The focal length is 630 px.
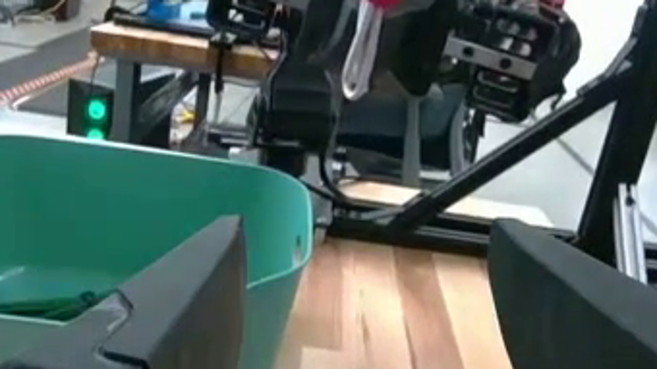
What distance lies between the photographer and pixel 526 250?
9.2 centimetres

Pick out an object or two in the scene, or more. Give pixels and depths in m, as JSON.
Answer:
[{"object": "bin", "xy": [35, 242], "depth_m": 0.532}]

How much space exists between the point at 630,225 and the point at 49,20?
5.379 m

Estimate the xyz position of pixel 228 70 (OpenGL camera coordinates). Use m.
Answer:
(-0.264, 0.304, -1.646)

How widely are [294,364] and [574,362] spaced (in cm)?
43.0

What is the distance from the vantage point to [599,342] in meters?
0.074

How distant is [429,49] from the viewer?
1.065 feet

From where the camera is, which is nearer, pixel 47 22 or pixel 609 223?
pixel 609 223

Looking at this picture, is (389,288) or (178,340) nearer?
(178,340)

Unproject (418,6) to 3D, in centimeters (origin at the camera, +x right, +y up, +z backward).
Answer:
(4.6, 9.2, -31.7)

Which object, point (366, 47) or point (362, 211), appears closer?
point (366, 47)

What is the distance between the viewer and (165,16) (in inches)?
70.10

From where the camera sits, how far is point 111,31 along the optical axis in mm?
1661

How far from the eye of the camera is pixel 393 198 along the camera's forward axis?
29.01 inches

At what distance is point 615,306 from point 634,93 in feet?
2.098

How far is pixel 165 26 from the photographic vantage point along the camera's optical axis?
1745 millimetres

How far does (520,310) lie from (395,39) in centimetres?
24.7

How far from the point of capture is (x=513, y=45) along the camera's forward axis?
1.085 feet
